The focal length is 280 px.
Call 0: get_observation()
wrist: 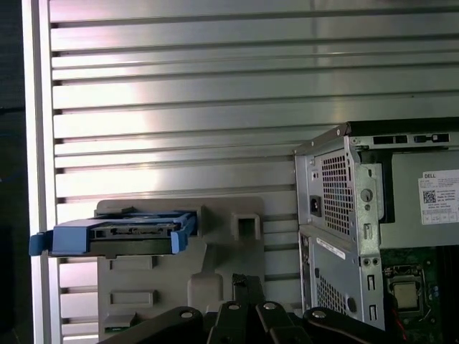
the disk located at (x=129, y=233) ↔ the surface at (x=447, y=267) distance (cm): 39.5
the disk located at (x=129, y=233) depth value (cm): 22.6
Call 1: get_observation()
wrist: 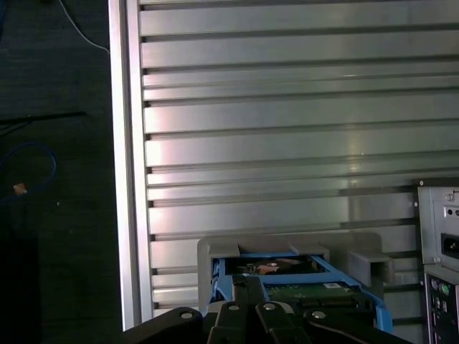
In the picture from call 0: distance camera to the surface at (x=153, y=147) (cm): 38.1
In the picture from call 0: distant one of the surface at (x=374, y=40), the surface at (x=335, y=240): surface at (x=374, y=40)
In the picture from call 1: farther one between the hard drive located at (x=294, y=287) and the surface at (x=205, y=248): surface at (x=205, y=248)
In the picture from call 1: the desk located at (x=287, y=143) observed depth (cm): 34.1
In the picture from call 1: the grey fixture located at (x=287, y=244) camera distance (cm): 33.1
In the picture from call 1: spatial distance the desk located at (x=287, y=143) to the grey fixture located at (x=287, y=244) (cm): 12.0
